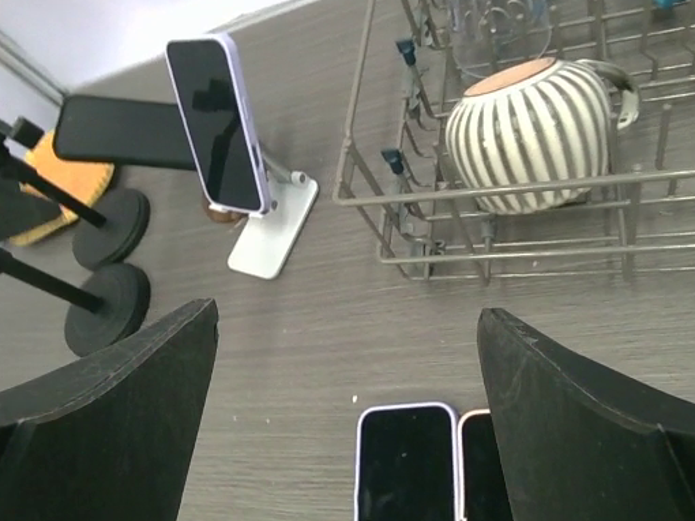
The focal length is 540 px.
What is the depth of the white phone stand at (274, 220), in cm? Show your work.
Physical span: about 10.7 cm
Edge pixels: (257, 276), (290, 171)
Span in the image = sqrt((290 - 257)^2 + (276 - 171)^2) = 110 px
Distance = focal length * physical span / span in the image = 540 * 10.7 / 110 = 52.5 cm
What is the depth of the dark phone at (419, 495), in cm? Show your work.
Physical span: about 6.9 cm
Edge pixels: (356, 495), (454, 495)
Span in the image = 454 - 356 = 98 px
Distance = focal length * physical span / span in the image = 540 * 6.9 / 98 = 38.0 cm
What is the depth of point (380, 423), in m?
0.385
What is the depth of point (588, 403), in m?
0.080
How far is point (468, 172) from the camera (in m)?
0.335
